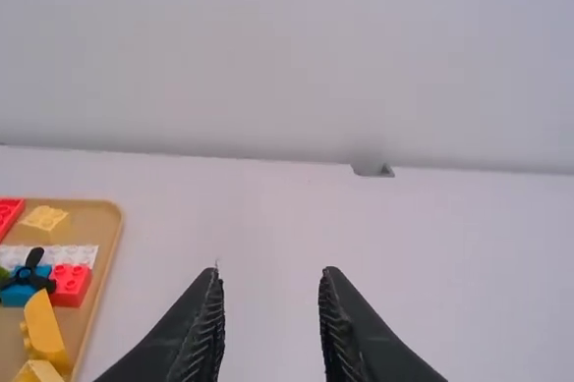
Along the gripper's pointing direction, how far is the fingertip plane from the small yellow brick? 26.4 centimeters
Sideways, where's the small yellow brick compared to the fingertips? 24.0 centimeters left
